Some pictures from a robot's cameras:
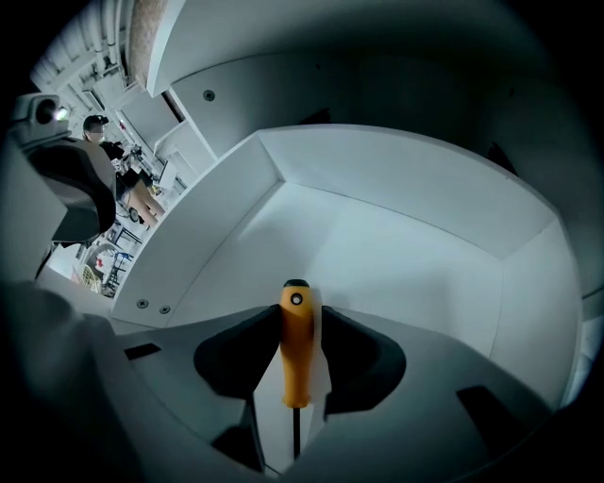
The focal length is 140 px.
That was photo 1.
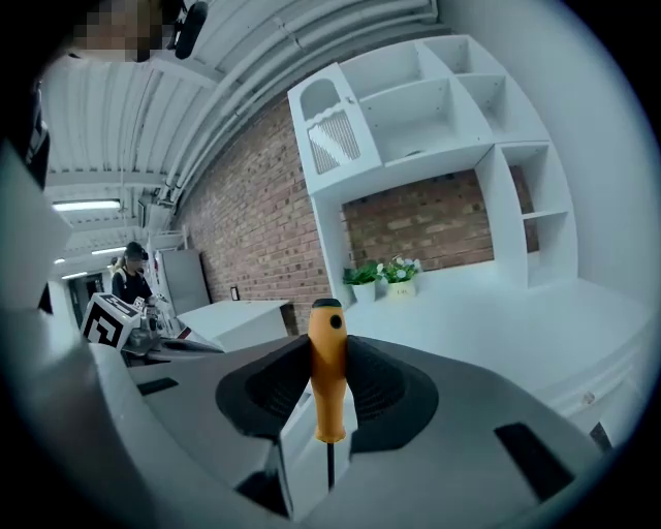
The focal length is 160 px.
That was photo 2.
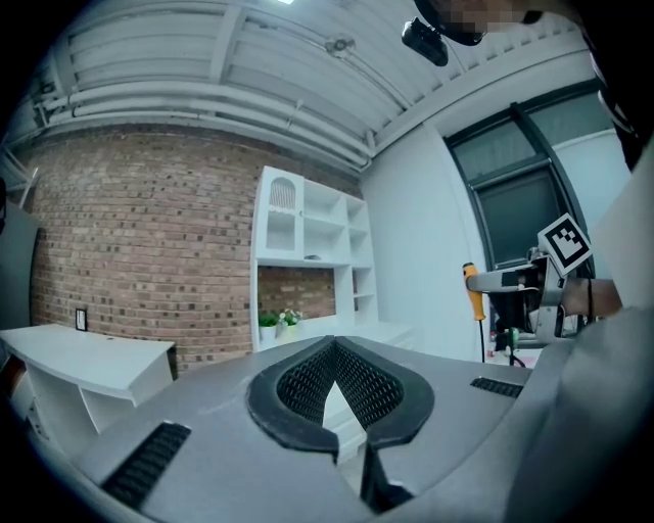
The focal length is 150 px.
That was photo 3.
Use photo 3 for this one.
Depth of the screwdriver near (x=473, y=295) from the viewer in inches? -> It's about 7.6 in away.
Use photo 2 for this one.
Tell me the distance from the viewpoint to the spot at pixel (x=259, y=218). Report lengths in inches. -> 46.8 in or so.
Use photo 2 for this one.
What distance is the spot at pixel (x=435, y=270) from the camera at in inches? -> Somewhere near 27.3 in.
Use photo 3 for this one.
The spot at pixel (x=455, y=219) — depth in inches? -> Its depth is about 41.3 in.
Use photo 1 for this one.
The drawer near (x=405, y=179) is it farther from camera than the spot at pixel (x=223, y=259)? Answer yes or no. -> no
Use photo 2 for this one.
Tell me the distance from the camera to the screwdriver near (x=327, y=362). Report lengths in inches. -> Its depth is about 3.6 in.
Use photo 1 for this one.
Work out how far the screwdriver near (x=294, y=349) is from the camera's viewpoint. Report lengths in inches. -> 3.6 in, roughly.
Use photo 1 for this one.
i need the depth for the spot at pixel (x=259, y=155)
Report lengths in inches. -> 6.6 in from the camera.
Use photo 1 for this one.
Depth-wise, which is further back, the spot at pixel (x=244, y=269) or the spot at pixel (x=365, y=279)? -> The spot at pixel (x=244, y=269) is more distant.
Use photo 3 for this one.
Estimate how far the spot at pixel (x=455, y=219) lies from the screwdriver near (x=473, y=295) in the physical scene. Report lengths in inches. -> Somewhere around 48.6 in.
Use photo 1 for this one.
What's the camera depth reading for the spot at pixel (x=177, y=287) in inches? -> Around 5.4 in.
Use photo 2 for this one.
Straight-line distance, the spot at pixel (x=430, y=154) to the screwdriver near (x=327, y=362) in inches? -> Just about 23.7 in.
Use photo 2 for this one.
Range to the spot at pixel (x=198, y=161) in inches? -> 53.5 in, roughly.
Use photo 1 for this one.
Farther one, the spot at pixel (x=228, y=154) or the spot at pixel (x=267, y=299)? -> The spot at pixel (x=228, y=154) is further.
